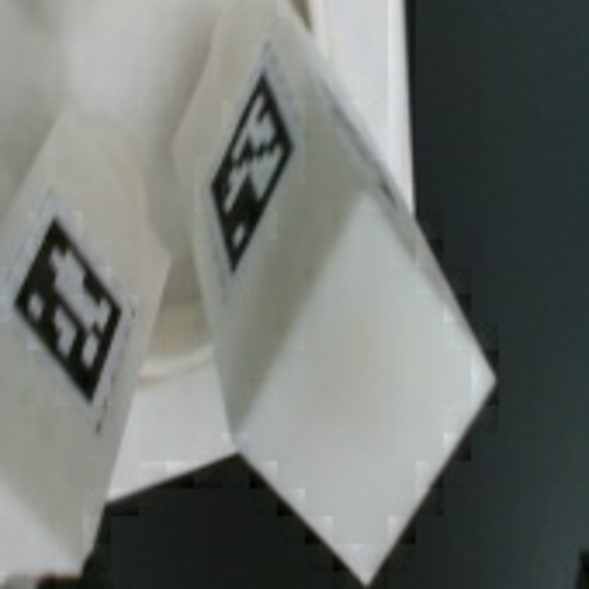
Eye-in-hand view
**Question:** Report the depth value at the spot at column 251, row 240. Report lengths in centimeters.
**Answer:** 11.2

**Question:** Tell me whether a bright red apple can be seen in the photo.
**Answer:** No, there isn't one.

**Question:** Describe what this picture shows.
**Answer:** Two pale gripper fingers with black-and-white square markers reach over a white object against a dark surface.

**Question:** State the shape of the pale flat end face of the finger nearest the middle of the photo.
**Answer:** It looks like a four-sided diamond.

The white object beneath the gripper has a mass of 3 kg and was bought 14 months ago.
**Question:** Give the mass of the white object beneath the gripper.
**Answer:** 3 kg

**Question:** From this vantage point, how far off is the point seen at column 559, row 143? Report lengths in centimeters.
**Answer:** 19.4

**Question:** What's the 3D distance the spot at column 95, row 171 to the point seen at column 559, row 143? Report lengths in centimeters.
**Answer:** 15.5

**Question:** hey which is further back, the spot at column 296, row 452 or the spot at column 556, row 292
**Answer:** spot at column 556, row 292

